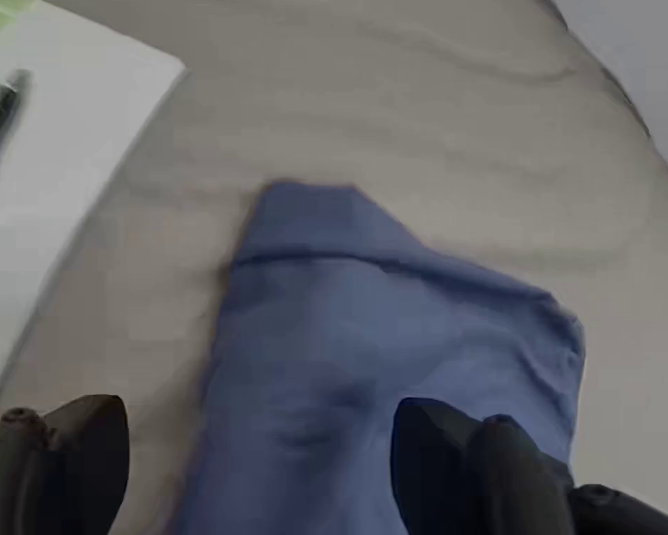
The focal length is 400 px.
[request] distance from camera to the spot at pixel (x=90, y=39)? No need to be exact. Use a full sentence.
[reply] The estimated depth of the spot at pixel (x=90, y=39) from the camera is 16 cm.
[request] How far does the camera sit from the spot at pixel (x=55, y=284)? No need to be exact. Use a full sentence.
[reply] From where the picture was taken, the spot at pixel (x=55, y=284) is about 12 cm away.
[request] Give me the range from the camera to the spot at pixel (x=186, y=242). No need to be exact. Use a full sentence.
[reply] Seen from the camera, the spot at pixel (x=186, y=242) lies at a depth of 16 cm.
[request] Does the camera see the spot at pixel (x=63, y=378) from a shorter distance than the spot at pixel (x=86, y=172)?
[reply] Yes
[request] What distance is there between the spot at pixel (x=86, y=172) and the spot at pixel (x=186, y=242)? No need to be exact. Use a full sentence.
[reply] The estimated distance from the spot at pixel (x=186, y=242) to the spot at pixel (x=86, y=172) is 5 cm.
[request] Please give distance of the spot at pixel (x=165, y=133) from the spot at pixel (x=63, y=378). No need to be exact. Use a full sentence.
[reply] The actual distance between the spot at pixel (x=165, y=133) and the spot at pixel (x=63, y=378) is close to 12 cm.
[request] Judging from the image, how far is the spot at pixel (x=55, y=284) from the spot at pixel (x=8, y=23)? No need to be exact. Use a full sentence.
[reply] The 3D distance between the spot at pixel (x=55, y=284) and the spot at pixel (x=8, y=23) comes to 15 cm.
